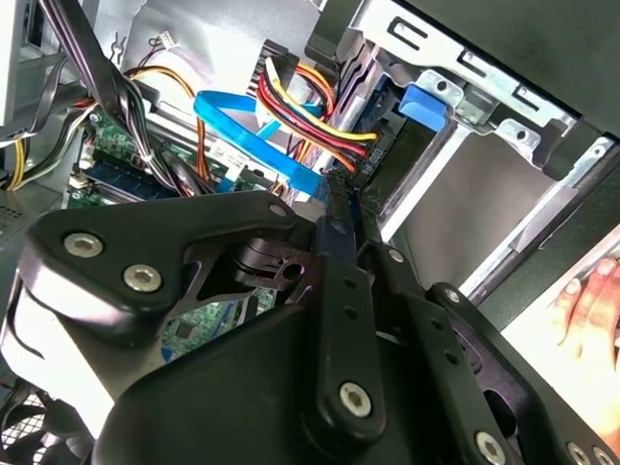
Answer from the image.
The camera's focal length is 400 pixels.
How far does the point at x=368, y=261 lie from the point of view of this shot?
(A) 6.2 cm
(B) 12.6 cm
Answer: B
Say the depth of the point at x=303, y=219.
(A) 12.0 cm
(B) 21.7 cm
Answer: A
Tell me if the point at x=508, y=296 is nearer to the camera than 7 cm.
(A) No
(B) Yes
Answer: A
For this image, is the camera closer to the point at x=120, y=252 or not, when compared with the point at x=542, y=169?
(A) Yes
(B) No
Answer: A
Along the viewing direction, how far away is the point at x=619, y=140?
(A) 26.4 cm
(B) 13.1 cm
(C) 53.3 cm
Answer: B
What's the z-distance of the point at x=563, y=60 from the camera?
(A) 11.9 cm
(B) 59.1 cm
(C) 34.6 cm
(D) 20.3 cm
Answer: A
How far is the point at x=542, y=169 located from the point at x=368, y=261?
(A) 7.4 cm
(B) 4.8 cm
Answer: A
